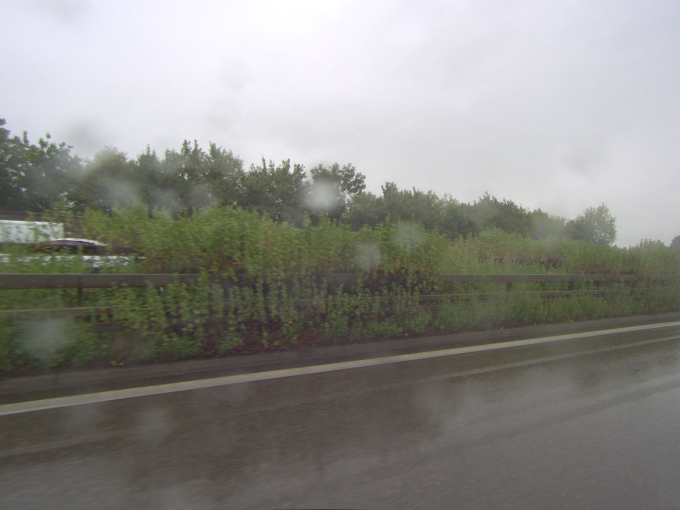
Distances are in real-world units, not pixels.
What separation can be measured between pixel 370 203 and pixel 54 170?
23674mm

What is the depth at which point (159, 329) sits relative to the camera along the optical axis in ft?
18.2

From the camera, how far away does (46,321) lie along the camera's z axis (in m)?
4.86

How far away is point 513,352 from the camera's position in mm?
9586

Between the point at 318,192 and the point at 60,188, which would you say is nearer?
the point at 60,188

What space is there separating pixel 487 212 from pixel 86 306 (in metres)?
42.0

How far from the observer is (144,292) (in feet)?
18.9

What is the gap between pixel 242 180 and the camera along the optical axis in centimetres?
3099

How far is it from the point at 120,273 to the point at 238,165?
27.8 metres

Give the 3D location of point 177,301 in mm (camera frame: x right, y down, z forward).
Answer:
(-2217, 612, 5612)

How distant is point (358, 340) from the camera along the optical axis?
7.25 m

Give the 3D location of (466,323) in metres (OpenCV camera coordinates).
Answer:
(2.63, 1.37, 8.78)

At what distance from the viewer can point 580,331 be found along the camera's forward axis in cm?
1109

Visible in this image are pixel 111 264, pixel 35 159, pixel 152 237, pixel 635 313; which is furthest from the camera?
pixel 35 159

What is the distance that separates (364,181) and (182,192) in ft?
44.0

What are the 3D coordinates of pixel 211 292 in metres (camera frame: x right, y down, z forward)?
(-1.82, 0.51, 5.87)

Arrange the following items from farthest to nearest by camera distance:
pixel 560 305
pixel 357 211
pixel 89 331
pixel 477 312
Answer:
pixel 357 211 > pixel 560 305 > pixel 477 312 > pixel 89 331

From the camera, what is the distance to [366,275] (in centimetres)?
786

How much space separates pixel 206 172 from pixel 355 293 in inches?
1027

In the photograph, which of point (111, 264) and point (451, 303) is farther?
point (451, 303)

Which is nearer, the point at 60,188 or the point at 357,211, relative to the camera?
the point at 60,188

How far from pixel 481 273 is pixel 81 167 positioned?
28.4 metres

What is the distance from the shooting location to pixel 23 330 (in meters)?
4.79
